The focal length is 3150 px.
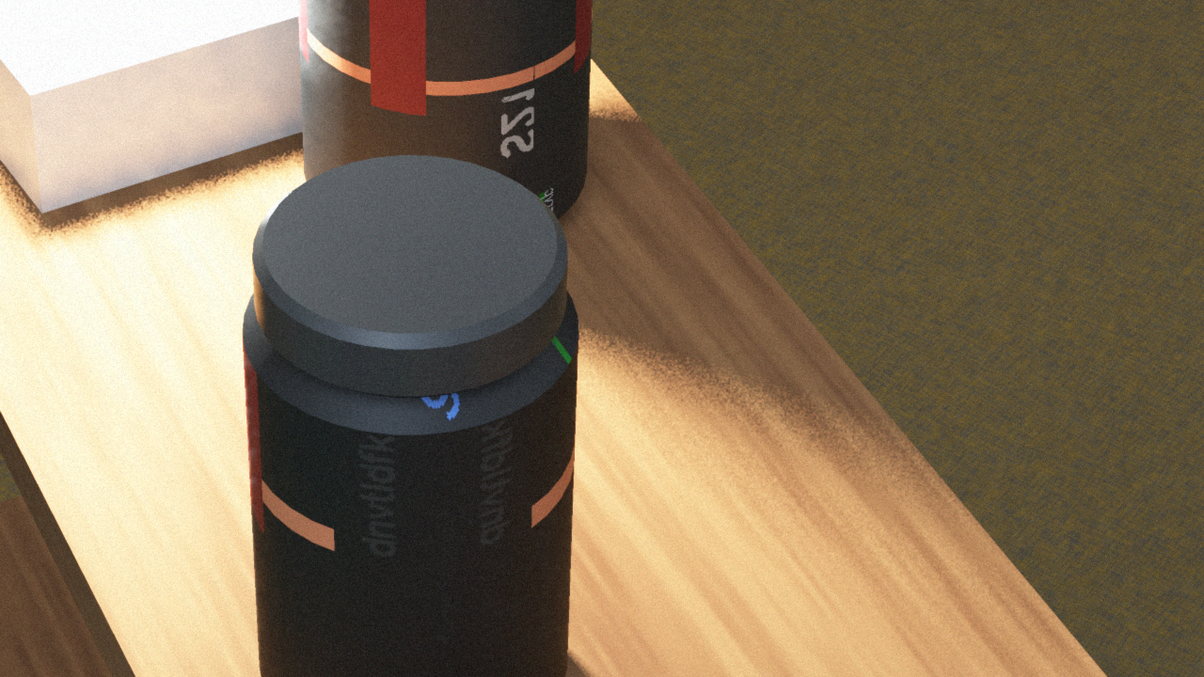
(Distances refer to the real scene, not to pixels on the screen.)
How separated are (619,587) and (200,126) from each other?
185 mm

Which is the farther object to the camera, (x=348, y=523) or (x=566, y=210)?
(x=566, y=210)

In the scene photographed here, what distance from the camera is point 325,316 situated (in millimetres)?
565

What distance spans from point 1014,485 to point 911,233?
335 mm

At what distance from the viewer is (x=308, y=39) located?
2.444 ft

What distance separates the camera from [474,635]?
0.607 metres

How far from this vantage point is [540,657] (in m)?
0.626

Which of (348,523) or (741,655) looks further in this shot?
(741,655)

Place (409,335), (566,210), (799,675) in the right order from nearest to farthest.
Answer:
(409,335)
(799,675)
(566,210)

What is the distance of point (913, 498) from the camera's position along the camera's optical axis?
2.311 feet

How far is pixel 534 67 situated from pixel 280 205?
15.5 centimetres

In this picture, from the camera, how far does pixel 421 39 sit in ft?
2.366

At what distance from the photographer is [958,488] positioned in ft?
8.199

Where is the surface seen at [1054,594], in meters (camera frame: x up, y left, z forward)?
(-0.196, -0.347, 2.407)

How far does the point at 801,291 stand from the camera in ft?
8.826

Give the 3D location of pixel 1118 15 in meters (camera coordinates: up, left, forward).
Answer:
(0.312, -0.500, 3.042)

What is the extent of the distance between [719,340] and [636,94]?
2178 millimetres

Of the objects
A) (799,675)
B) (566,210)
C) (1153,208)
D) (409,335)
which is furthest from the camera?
(1153,208)

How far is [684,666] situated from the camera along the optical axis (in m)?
0.661

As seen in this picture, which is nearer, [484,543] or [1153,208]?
[484,543]

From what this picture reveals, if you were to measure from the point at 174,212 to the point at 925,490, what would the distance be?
0.666 feet

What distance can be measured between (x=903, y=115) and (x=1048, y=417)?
1.428 feet

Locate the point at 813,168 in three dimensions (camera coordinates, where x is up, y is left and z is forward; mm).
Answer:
(153, -190, 2829)
